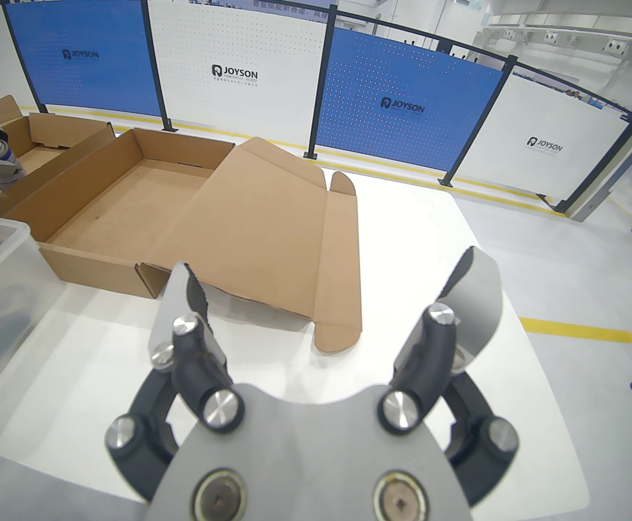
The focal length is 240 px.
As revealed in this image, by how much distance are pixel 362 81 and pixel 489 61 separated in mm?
1052

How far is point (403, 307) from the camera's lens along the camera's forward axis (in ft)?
1.13

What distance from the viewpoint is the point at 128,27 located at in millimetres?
1763

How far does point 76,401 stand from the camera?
0.671 feet

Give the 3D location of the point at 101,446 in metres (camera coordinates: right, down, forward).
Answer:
(-0.192, 0.174, 0.187)

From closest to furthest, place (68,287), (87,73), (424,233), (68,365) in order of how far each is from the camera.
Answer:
(68,365) < (68,287) < (424,233) < (87,73)

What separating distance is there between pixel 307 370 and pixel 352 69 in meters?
2.35

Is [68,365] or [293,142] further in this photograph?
[293,142]

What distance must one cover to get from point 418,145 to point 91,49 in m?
3.19

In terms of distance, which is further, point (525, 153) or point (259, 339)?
point (525, 153)

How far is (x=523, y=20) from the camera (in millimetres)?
2266

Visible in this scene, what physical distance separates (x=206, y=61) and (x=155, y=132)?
2147mm

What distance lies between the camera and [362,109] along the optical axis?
212.5cm

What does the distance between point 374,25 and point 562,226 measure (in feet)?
8.57

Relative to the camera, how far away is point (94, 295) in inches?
10.95

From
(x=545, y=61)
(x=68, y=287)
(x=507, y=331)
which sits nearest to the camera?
(x=68, y=287)

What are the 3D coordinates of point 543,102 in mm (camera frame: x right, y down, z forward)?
(1954, -1281, 1875)

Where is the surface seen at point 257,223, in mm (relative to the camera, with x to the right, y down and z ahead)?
(-88, -41, 353)

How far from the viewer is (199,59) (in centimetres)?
193.5

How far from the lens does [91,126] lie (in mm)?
445

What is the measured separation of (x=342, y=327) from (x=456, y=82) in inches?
96.53

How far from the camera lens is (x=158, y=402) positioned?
7.2 centimetres

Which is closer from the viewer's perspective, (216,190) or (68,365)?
(68,365)
